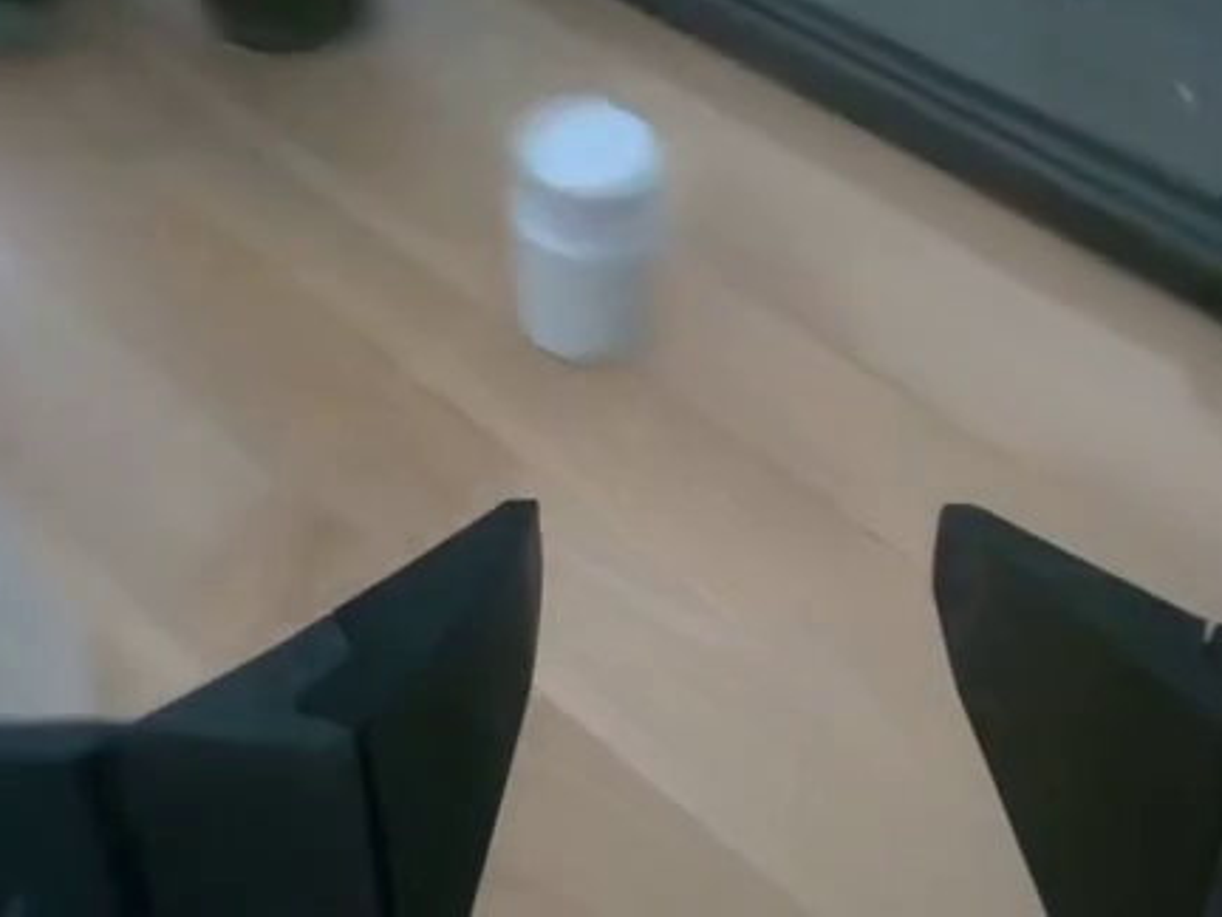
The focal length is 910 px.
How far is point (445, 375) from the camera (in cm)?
28.4
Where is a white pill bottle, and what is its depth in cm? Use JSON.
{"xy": [586, 199], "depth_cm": 23.3}
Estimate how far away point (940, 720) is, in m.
0.231
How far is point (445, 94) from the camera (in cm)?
36.2
